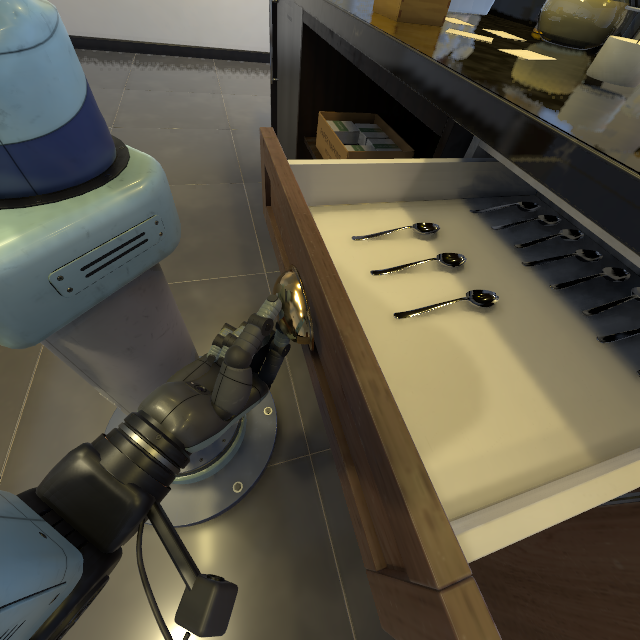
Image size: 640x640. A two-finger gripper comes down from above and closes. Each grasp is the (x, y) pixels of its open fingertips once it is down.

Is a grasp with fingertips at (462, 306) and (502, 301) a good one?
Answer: No

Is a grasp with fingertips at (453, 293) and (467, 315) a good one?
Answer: Yes

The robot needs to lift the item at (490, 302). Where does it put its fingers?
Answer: [[449, 296], [460, 314]]

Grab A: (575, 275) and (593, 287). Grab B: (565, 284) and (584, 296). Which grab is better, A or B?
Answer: A

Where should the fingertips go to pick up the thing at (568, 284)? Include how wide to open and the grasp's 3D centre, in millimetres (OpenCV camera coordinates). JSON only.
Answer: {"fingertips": [[577, 274], [594, 288]], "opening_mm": 27, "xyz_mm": [370, -54, 402]}

